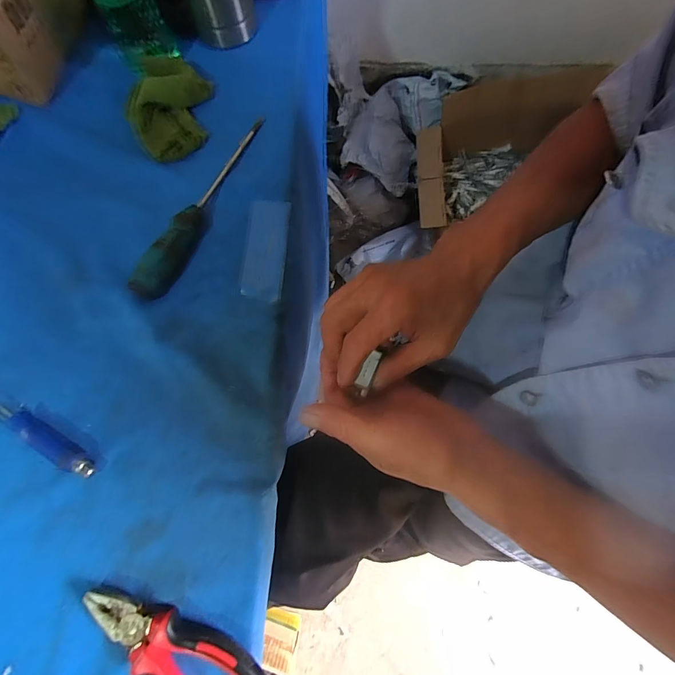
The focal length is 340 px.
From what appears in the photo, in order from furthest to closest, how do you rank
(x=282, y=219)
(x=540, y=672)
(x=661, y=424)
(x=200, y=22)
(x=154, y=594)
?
1. (x=540, y=672)
2. (x=200, y=22)
3. (x=282, y=219)
4. (x=154, y=594)
5. (x=661, y=424)

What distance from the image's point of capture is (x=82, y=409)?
32.1cm

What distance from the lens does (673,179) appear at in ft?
0.61

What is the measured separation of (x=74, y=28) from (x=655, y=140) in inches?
24.15

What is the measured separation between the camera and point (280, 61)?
451 millimetres

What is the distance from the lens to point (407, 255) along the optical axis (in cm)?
100.9

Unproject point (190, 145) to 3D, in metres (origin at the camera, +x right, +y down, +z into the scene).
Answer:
(-0.166, -0.217, 0.385)

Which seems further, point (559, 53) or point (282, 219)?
point (559, 53)

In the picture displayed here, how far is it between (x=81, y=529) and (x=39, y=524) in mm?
39

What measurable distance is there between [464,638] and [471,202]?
1.11 metres

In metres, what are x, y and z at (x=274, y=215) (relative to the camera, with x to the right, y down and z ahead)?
(-0.069, -0.133, 0.373)

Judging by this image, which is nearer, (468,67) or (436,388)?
(436,388)

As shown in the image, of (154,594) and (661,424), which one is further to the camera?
(154,594)

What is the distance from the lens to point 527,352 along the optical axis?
31.5 cm

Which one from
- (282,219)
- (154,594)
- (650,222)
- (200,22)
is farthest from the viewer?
(200,22)

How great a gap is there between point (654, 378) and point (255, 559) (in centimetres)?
32.6

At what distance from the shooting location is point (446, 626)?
2.737 feet

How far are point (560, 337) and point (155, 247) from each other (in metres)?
0.37

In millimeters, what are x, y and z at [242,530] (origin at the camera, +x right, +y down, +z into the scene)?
(-83, 170, 300)

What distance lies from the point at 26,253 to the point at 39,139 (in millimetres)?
145

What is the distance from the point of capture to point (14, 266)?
1.173 ft

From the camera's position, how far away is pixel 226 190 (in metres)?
0.38

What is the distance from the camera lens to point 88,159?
0.39m
